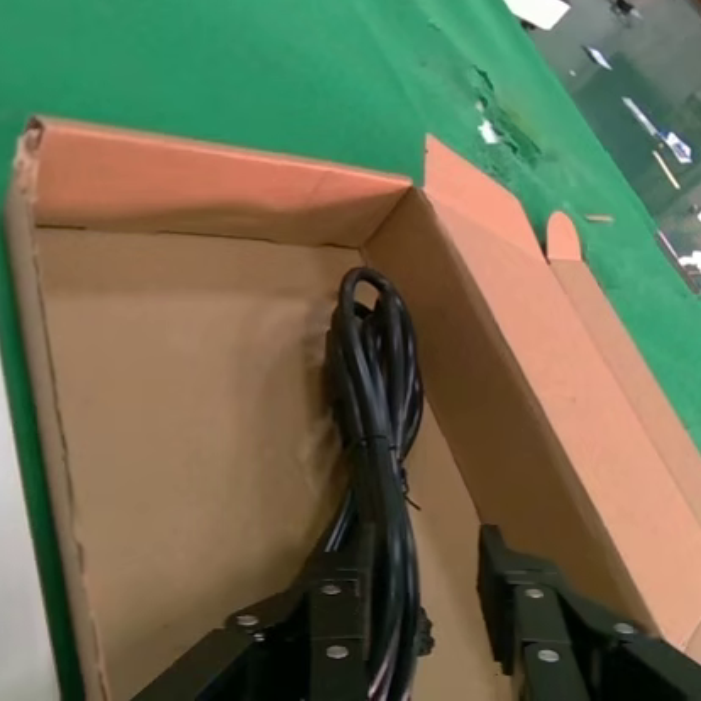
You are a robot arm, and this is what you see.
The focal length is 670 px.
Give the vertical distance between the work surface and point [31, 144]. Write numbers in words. forty-one millimetres
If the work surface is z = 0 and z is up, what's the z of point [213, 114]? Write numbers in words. zero millimetres
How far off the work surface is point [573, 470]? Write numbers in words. forty-seven millimetres
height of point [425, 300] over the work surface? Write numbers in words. twenty-one millimetres
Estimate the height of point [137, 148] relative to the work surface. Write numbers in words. forty-four millimetres
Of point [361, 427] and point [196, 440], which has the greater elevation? point [361, 427]
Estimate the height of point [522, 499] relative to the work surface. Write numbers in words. twenty-one millimetres
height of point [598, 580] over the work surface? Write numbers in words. thirty-seven millimetres
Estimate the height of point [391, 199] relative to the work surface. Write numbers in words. thirty-seven millimetres
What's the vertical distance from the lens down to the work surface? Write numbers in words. two hundred thirteen millimetres
